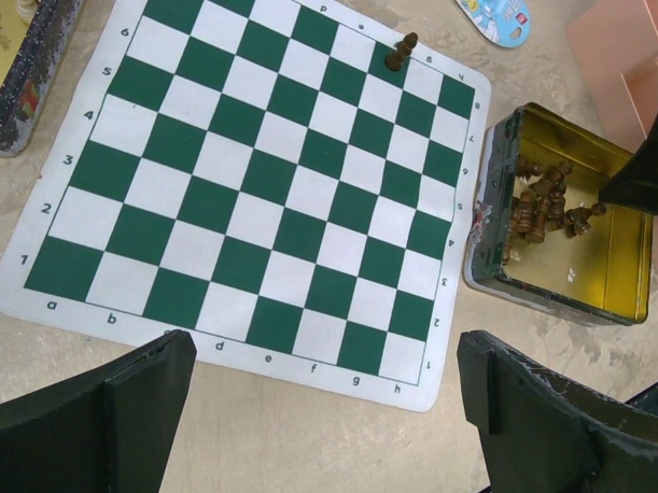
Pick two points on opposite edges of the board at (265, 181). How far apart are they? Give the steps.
Physical size ≈ 33.7 cm
Endpoints: (58, 133), (469, 228)
Apparent size = √((469 - 58)² + (228 - 133)²) = 422 px
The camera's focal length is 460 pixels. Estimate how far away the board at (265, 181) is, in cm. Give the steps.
Depth = focal length × physical size / apparent size = 460 × 33.7 / 422 = 36.7 cm
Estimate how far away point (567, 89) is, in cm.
51.3
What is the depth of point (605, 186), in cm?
42.3
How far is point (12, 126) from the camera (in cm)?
28.3
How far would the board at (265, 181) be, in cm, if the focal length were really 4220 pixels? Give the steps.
Depth = focal length × physical size / apparent size = 4220 × 33.7 / 422 = 337.0 cm
